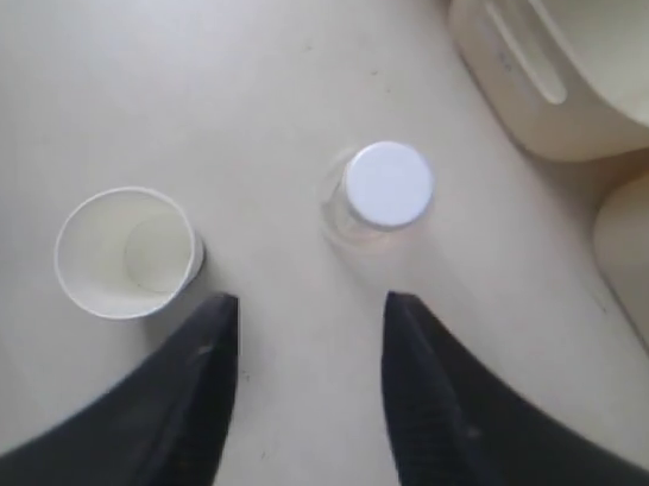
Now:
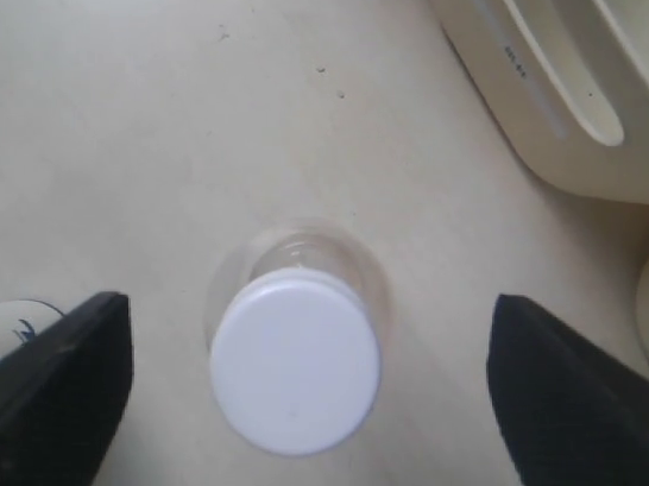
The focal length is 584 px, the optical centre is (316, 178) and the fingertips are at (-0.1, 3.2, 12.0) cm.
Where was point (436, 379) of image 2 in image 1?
[453, 286]
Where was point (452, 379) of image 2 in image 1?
[464, 286]
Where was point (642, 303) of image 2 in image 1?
[599, 236]
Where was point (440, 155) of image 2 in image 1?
[455, 134]
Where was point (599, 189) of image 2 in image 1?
[560, 145]
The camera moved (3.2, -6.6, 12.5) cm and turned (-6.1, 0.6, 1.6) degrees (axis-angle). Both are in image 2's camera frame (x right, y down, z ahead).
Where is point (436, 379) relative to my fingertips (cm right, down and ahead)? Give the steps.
Same point in image 1: (453, 286)
Lens distortion: small
With the camera's turn undone = (453, 286) rotated by (6.1, -0.6, -1.6) degrees = (447, 219)
Shift in y = 219 - 379 = -160 px
Pixels from centre = 219 - 178 = 41 px
Depth = (focal length * move down - pixels from centre * move ahead) / shift = (584 * (-6.6) - 41 * 12.5) / (-160) = (-3854.4 - 512.5) / (-160) = -4366.9 / (-160) = 27.3 cm
Right of the camera = (x - centre x) * depth / focal length = (436 - 316) * 27.3 / 584 = 5.6 cm
Down from the camera = (y - centre y) * depth / focal length = (379 - 178) * 27.3 / 584 = 9.4 cm
Offset = (right, down, depth) - fingertips = (5.6, 9.4, 27.3) - (-0.1, 3.2, 12.0) = (5.7, 6.2, 15.3) cm
Is that point where the fingertips would close? no
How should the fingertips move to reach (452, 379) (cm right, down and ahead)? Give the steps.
Same point in image 1: (464, 286)
Lens distortion: small
With the camera's turn undone = (464, 286) rotated by (6.1, -0.6, -1.6) degrees = (458, 219)
Shift in y = 219 - 379 = -160 px
Pixels from centre = 219 - 178 = 41 px
Depth = (focal length * move down - pixels from centre * move ahead) / shift = (584 * (-6.6) - 41 * 12.5) / (-160) = (-3854.4 - 512.5) / (-160) = -4366.9 / (-160) = 27.3 cm
Right of the camera = (x - centre x) * depth / focal length = (452 - 316) * 27.3 / 584 = 6.4 cm
Down from the camera = (y - centre y) * depth / focal length = (379 - 178) * 27.3 / 584 = 9.4 cm
Offset = (right, down, depth) - fingertips = (6.4, 9.4, 27.3) - (-0.1, 3.2, 12.0) = (6.5, 6.2, 15.3) cm
Is that point where the fingertips would close? no
